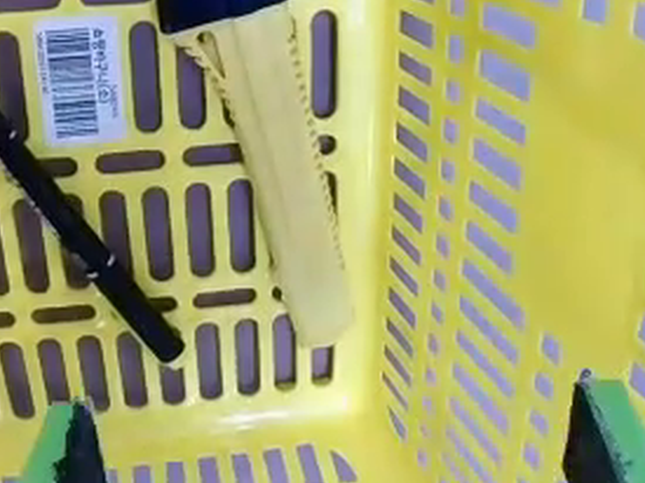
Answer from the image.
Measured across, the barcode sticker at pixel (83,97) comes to 2.4 cm.
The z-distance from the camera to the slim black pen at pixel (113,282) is 26.7 cm.
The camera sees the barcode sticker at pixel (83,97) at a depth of 24.9 cm.
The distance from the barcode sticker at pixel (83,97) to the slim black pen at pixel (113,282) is 6.1 cm.
